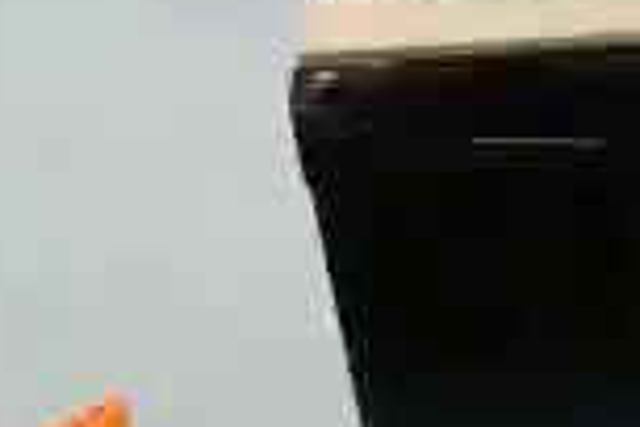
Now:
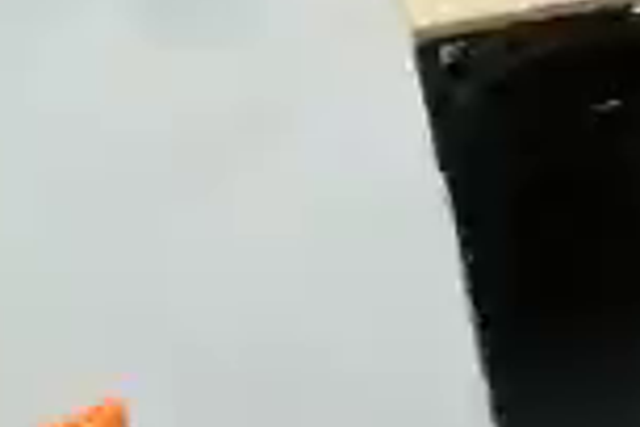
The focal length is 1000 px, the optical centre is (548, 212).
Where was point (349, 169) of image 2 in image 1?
hidden
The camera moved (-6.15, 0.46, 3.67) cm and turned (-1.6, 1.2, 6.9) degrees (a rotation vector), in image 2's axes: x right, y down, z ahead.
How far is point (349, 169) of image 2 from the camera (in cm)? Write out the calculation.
Same point in image 1: hidden, so can't triangulate
Depth ≈ 159.1 cm
